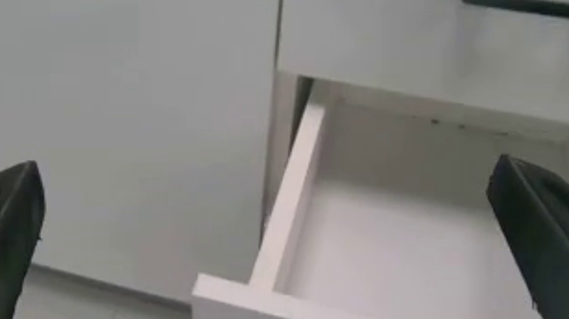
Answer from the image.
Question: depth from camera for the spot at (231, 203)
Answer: 66.5 centimeters

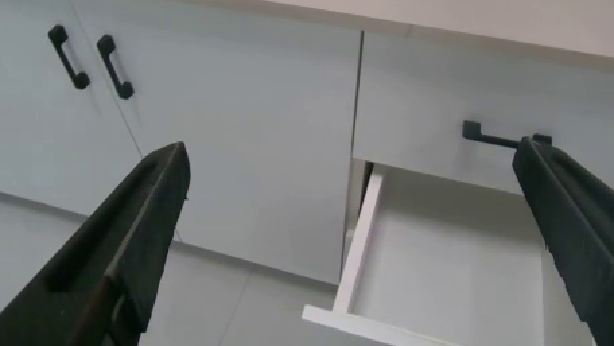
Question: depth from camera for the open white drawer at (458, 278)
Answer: 69.3 centimeters

